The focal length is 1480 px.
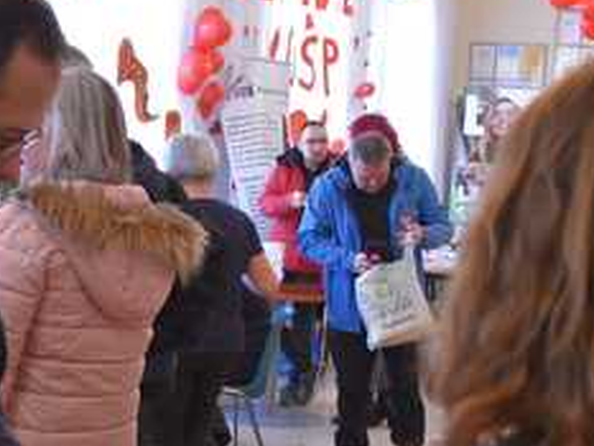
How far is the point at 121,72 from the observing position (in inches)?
307

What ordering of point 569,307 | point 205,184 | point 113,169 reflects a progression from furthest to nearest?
point 205,184
point 113,169
point 569,307

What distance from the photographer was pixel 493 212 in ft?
3.19

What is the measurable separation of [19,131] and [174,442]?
140 inches

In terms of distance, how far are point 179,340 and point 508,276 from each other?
334 cm

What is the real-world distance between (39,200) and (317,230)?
3.74 meters

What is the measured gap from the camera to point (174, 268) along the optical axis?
8.99 feet

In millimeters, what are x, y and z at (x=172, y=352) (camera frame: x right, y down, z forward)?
(-368, 383, 4339)

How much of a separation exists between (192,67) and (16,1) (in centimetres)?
686

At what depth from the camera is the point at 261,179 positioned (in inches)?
357

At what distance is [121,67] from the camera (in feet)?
25.6

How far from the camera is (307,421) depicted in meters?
7.74

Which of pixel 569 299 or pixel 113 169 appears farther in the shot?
pixel 113 169

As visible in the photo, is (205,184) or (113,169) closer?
(113,169)

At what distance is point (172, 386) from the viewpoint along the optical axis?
458 cm

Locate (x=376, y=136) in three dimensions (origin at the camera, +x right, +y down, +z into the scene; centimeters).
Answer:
(32, -35, 606)

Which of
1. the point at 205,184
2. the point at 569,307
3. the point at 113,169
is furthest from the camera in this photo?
the point at 205,184

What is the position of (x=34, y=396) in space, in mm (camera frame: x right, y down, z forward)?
(-462, 304, 2569)

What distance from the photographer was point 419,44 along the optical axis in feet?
40.9

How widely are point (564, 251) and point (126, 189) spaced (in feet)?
5.72

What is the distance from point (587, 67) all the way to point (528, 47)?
1250 centimetres

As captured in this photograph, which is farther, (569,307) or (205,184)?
(205,184)

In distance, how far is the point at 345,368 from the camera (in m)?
6.11
